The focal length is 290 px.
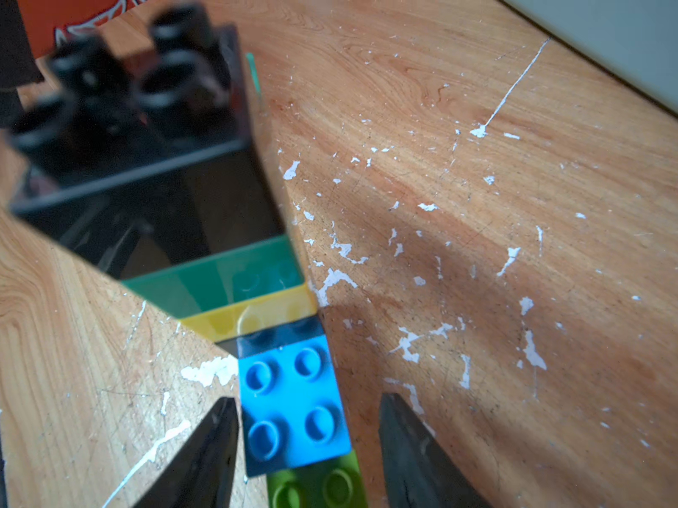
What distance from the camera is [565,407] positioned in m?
0.14

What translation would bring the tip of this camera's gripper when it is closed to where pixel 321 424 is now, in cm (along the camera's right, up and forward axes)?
(0.5, 0.4, -1.4)

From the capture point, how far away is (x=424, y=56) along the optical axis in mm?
275

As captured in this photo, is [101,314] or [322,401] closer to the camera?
[322,401]

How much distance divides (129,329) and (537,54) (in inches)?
14.62

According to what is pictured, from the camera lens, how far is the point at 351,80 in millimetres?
269

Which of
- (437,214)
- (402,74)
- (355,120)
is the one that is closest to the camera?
(437,214)

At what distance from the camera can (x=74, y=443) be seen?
136mm

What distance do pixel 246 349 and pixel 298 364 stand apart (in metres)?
0.02

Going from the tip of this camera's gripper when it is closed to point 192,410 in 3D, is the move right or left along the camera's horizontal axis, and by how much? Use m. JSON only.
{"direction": "left", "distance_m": 0.066}

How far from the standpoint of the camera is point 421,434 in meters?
0.08

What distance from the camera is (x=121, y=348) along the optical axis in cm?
15.9

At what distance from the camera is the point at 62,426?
14.0 centimetres

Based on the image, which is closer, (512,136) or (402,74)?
(512,136)

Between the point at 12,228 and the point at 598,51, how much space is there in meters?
0.49

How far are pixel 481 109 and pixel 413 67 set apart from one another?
0.08 meters

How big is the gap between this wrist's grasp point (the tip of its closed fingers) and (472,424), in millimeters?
81

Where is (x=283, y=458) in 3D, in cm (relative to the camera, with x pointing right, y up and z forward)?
(-1.6, -5.2, 7.8)

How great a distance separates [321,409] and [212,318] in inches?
1.59

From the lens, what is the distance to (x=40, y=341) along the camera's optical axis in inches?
6.47

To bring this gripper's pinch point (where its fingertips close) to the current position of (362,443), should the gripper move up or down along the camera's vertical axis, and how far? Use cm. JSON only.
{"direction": "down", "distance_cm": 3.1}

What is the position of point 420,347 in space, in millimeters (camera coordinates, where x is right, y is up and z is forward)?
(40, -44, 151)

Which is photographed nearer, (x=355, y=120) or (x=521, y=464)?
(x=521, y=464)

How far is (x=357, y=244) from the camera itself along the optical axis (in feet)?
0.60

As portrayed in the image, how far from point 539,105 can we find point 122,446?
337 millimetres

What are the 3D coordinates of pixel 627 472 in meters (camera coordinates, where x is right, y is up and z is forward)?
(0.110, -0.079, 0.125)

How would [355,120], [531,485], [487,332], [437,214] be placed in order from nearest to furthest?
[531,485] → [487,332] → [437,214] → [355,120]
